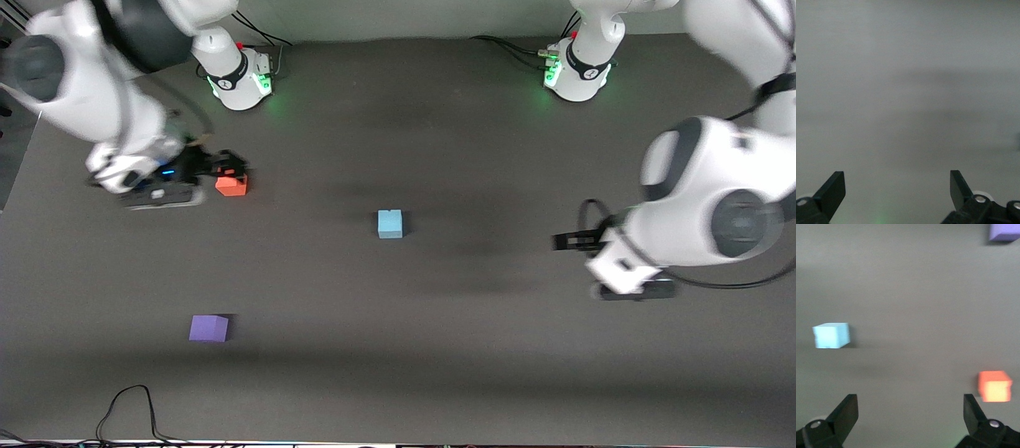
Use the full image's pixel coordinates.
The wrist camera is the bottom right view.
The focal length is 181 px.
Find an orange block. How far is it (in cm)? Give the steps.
Pixel: (994, 386)
Edge pixels: (994, 370), (994, 402)
Apparent span = 402 - 370 = 32 px
Actual span ~ 8.8 cm
Distance = focal length * actual span / apparent span = 181 * 8.8 / 32 = 49.8 cm
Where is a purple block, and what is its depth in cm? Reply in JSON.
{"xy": [1009, 231], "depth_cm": 39.3}
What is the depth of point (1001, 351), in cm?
51.7
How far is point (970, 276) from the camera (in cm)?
47.2
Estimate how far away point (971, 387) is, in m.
0.553
